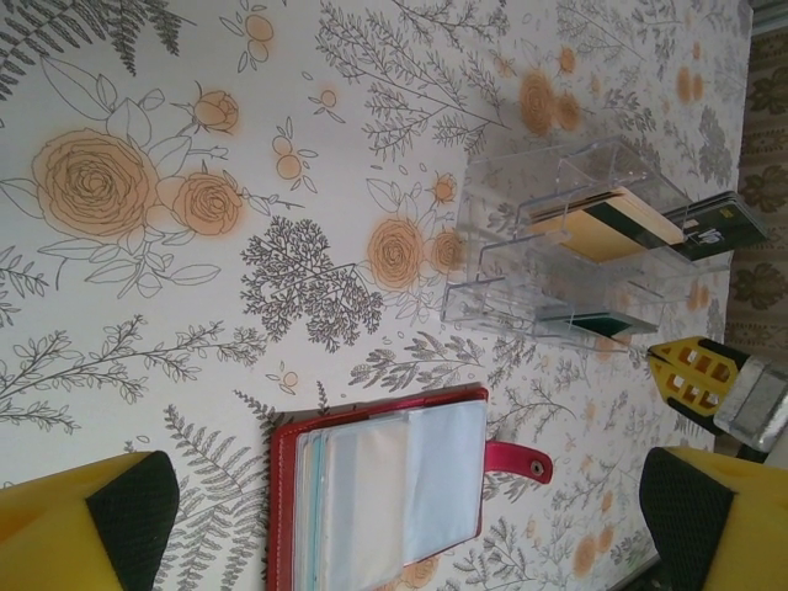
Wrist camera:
Left or right: where is the teal card at (606,326) relative to the jaws? Answer in a sentence.
=> Relative to my fingers, the teal card at (606,326) is on my right.
For alignment with the black card at (717,225), what lateral step should the arm take? Answer in a sentence.
=> The sideways correction needed to align the end effector with the black card at (717,225) is 20.7 cm right.
depth of the tan-gold card at (602,227)
Answer in a sentence.
=> From the viewpoint of this photo, the tan-gold card at (602,227) is 26.6 cm away.
How much reach is still needed along the approach axis to get level with the black card at (717,225)? Answer in a sentence.
=> The black card at (717,225) lies ahead of the gripper tips, along the gripper axis, by 23.3 cm.
